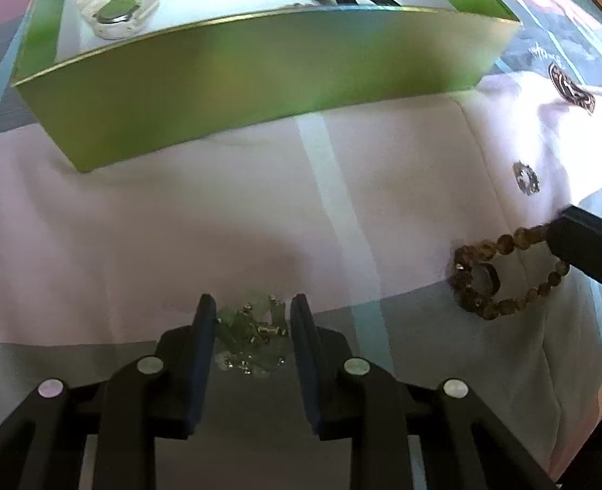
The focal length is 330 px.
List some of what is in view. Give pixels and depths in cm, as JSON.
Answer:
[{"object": "green box", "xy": [252, 76], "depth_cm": 12.9}]

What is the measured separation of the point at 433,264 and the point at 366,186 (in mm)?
54

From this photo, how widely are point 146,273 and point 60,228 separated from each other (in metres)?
0.053

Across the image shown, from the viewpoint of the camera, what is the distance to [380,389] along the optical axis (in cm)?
7.3

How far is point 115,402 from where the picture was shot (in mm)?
61

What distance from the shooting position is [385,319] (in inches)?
5.93

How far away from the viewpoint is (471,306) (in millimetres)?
159

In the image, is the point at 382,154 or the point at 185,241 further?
the point at 382,154

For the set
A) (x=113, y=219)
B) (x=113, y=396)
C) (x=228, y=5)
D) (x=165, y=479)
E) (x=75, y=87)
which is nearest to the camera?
(x=113, y=396)

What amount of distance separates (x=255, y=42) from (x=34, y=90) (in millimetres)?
87

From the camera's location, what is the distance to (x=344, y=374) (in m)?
0.079

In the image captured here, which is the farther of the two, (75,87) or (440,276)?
(440,276)

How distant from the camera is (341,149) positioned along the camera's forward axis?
0.171m

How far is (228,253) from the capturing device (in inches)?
5.72

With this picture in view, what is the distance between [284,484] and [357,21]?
0.202m

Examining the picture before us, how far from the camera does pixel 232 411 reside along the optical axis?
0.417 ft

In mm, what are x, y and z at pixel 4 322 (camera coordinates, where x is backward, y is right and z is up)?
(-112, -143, -43)

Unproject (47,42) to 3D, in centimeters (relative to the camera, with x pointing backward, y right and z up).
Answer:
(-10.4, -12.1, 9.9)
